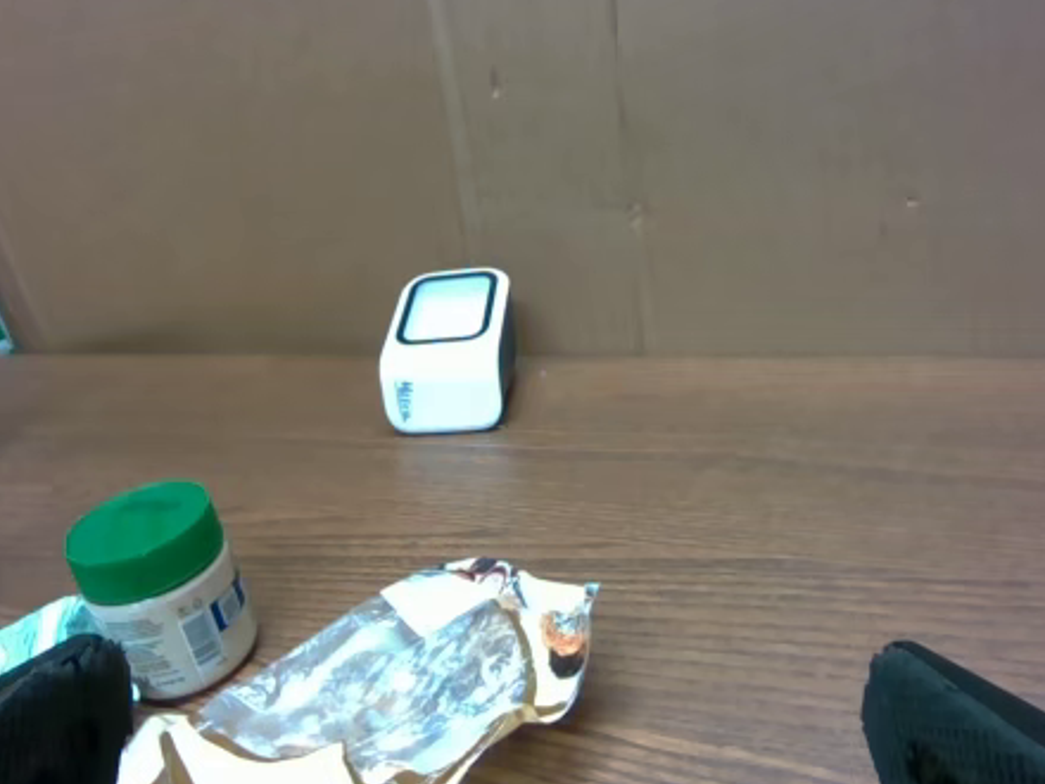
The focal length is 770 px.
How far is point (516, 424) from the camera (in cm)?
56.3
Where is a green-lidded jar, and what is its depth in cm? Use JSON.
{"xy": [146, 549], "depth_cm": 32.9}
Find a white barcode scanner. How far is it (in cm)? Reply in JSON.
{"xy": [447, 350], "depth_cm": 55.1}
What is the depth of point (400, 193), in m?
0.671
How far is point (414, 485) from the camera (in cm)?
50.8
